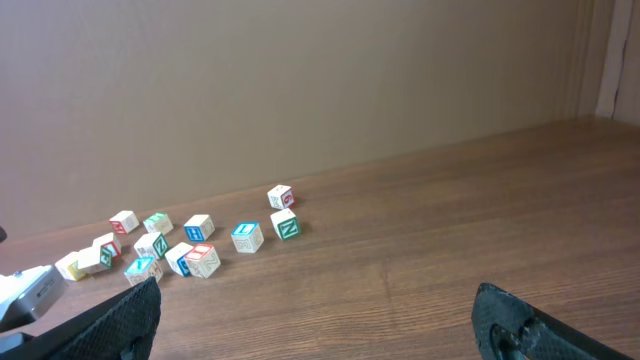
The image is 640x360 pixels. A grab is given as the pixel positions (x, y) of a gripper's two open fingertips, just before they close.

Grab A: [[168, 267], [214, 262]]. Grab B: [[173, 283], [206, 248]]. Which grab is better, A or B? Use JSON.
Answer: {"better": "B", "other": "finger_hits_object"}

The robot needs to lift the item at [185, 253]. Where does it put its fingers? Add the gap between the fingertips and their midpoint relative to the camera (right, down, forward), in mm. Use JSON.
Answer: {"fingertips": [[182, 281], [218, 249]], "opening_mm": 64, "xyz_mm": [-154, 114, 432]}

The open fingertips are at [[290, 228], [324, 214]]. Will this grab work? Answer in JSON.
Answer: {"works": false, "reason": "finger_hits_object"}

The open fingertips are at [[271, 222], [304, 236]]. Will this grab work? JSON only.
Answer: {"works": true}

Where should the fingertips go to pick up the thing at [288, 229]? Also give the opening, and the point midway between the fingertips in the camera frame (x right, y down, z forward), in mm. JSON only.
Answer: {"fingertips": [[269, 235], [305, 222]], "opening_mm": 54, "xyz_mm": [-43, 71, 467]}

